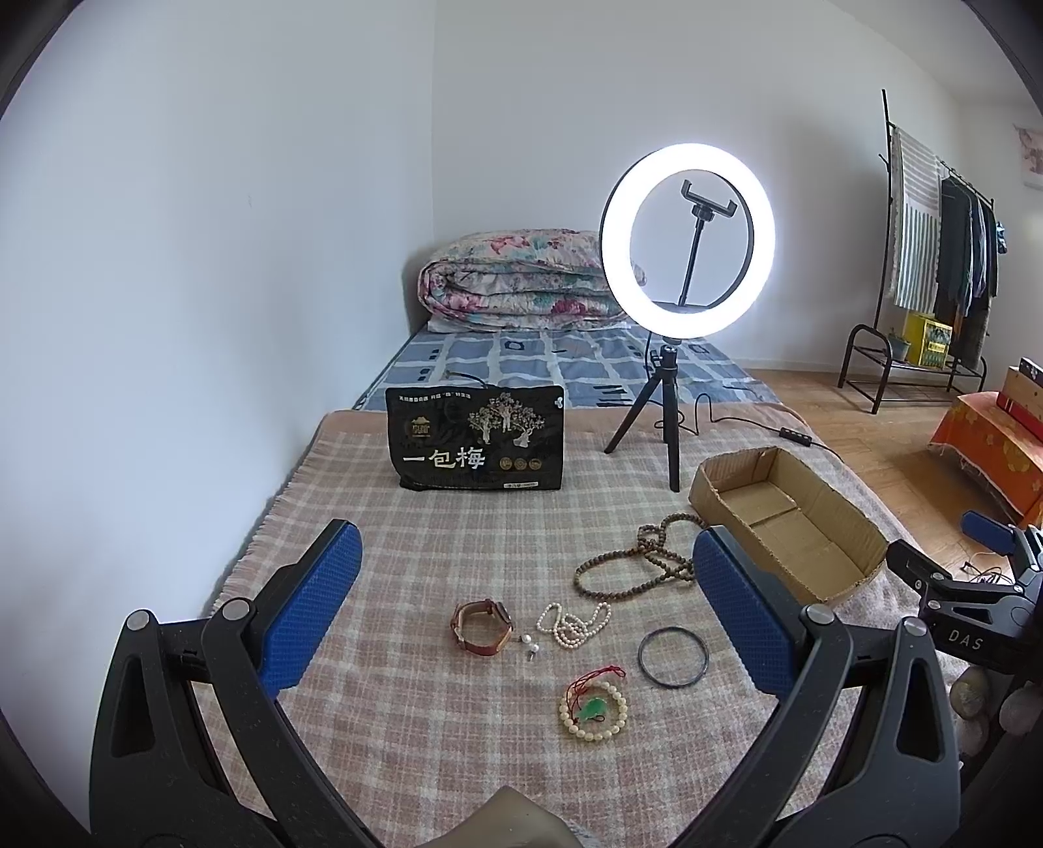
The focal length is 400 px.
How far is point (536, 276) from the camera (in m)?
1.253
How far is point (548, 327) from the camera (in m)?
1.335
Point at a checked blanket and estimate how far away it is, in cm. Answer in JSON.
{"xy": [405, 561], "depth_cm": 43.0}
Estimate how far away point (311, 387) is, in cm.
66.2
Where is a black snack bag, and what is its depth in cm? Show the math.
Pixel: (474, 439)
Endpoints: (387, 437), (562, 437)
Apparent size = 562 − 387 = 175 px
Physical size ≈ 23.7 cm
Distance from the camera = focal length × physical size / apparent size = 400 × 23.7 / 175 = 54.2 cm
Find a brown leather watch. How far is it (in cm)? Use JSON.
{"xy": [481, 627], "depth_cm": 35.5}
